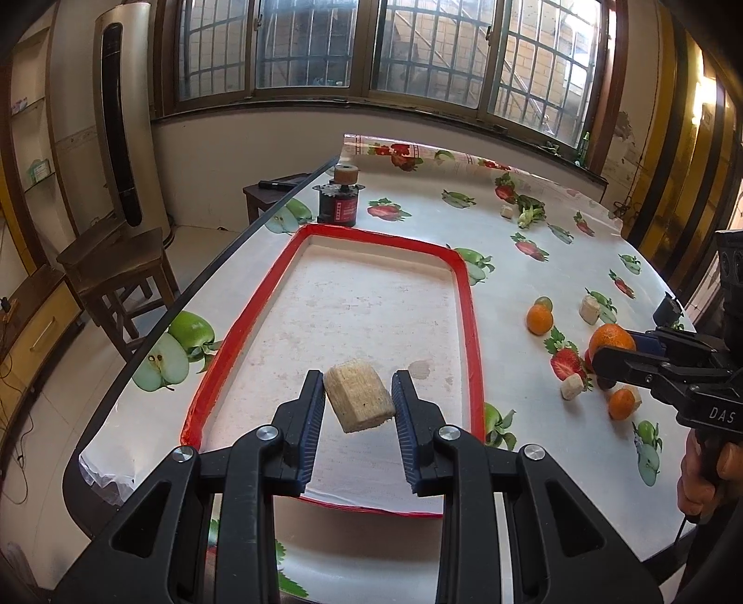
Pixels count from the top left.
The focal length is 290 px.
Operator: If I tell you to grab whichever is farther left in the image, which do you take, the pale beige chunk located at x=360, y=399 or the orange located at x=540, y=321?
Robot: The pale beige chunk
Operator: Starting at the pale beige chunk in the picture, which horizontal direction leads away from the orange located at x=540, y=321, right or left?
Robot: Left
Operator: Would `dist(the orange located at x=540, y=321) < dist(the pale beige chunk)` evaluate to true, with dist measured from the camera?
Robot: No
Operator: If a robot cleared objects in order of distance from the camera, farthest first, would the pale beige chunk be cleared before the orange located at x=540, y=321?
Robot: No
